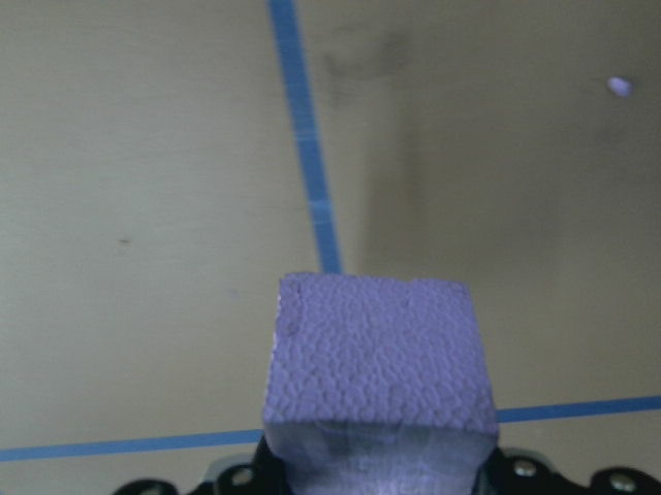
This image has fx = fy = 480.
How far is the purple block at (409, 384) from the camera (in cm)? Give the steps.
Actual size ≈ 5.6 cm
Opposite edges: (269, 384), (490, 384)
Size in the image = 490 − 269 = 221 px
Distance = focal length × actual size / size in the image = 480 × 5.6 / 221 = 12.2 cm
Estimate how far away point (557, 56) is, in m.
0.18
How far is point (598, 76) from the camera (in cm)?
18.2
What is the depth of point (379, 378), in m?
0.12
